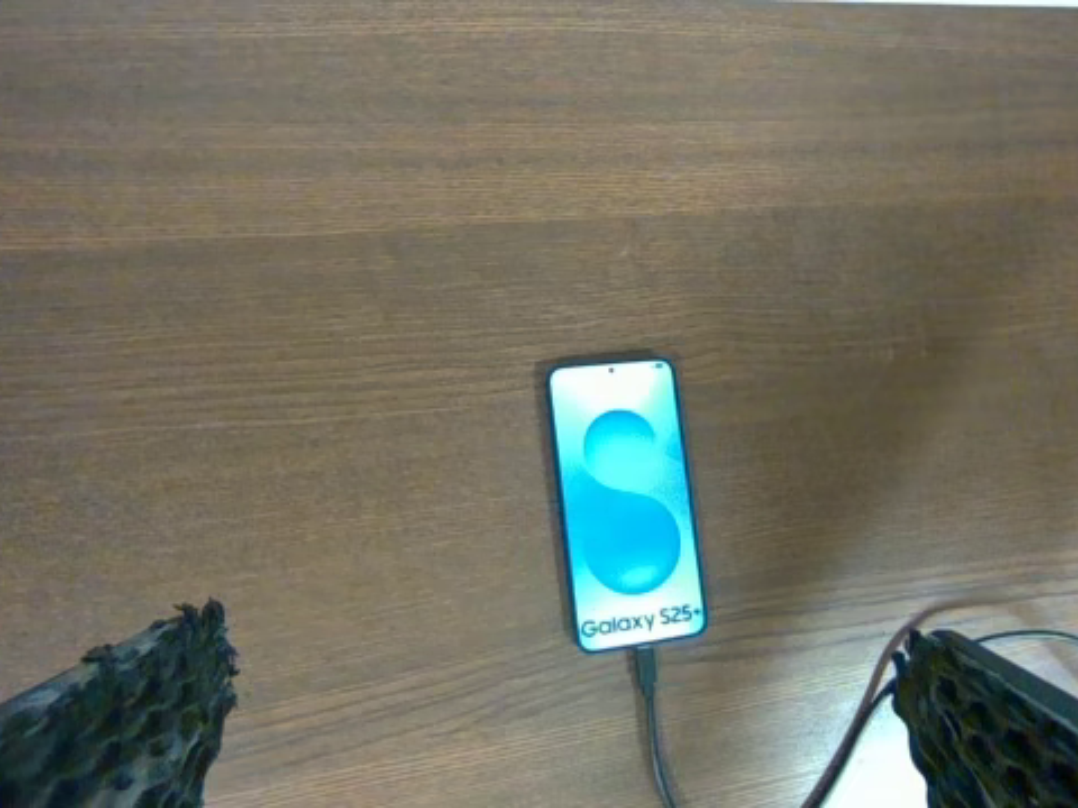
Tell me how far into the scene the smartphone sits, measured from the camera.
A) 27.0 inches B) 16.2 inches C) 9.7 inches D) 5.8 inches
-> B) 16.2 inches
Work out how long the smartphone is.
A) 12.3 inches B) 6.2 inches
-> B) 6.2 inches
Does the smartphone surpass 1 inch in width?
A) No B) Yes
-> B) Yes
